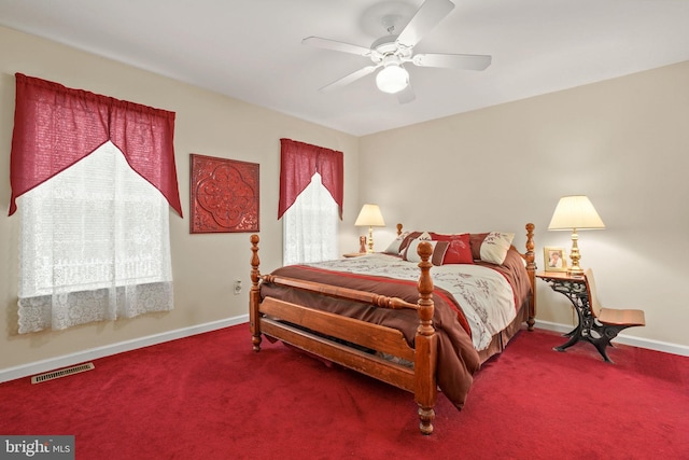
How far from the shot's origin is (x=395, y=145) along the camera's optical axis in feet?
15.6

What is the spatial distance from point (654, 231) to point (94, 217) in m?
4.77

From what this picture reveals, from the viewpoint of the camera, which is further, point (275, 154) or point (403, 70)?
point (275, 154)

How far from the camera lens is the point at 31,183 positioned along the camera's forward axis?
2.39m

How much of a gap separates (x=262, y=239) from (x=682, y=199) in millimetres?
4019

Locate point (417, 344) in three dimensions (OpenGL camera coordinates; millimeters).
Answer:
(385, -605, -1761)

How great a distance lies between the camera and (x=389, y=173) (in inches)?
190

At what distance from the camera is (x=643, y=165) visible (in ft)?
9.76

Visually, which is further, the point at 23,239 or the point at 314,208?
the point at 314,208

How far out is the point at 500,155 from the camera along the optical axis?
150 inches

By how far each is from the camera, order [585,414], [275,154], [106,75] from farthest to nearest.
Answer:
[275,154] > [106,75] > [585,414]

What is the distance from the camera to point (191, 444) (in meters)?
1.67

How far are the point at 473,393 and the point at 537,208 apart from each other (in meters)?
2.27

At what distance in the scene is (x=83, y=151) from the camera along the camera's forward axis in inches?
103

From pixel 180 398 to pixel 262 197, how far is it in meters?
2.32

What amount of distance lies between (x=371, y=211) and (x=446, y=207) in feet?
3.22

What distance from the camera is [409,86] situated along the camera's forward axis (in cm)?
256

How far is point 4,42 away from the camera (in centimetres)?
234

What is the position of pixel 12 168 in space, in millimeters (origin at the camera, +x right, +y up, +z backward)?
(-2331, 431, -2330)

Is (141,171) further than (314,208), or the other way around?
(314,208)

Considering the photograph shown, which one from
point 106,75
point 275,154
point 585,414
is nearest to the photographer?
point 585,414

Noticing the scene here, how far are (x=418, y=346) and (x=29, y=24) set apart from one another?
3.35m

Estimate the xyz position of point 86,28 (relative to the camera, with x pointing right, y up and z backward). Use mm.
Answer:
(-1840, 1437, -2369)
